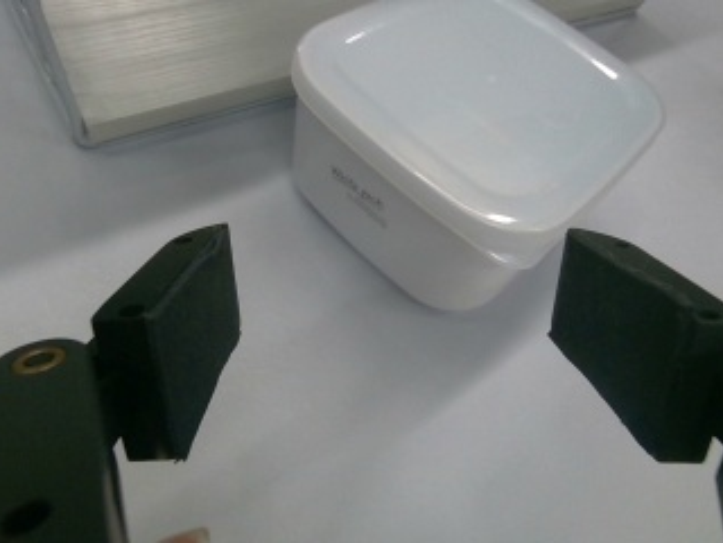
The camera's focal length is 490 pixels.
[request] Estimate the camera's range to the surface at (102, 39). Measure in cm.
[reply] About 22.4cm.
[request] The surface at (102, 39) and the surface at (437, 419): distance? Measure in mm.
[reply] Estimated: 221mm.
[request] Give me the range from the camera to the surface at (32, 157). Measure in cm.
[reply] It's roughly 19.7cm from the lens.
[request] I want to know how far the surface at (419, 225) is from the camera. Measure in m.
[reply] Depth: 0.160m.
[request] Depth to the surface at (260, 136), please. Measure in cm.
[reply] Its depth is about 22.7cm.
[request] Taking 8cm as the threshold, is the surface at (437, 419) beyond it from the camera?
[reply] Yes.
